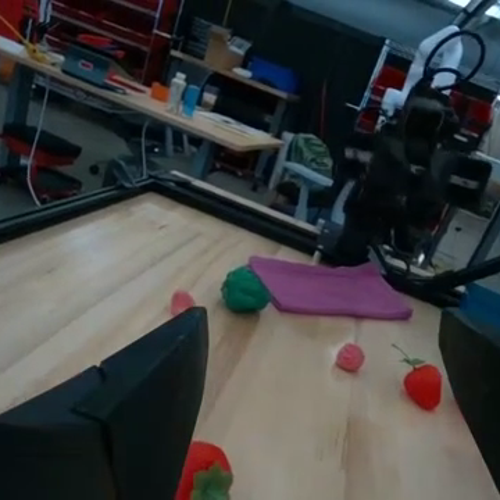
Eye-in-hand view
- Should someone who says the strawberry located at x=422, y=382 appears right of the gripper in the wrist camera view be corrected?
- No
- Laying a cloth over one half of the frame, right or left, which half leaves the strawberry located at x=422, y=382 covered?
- Right
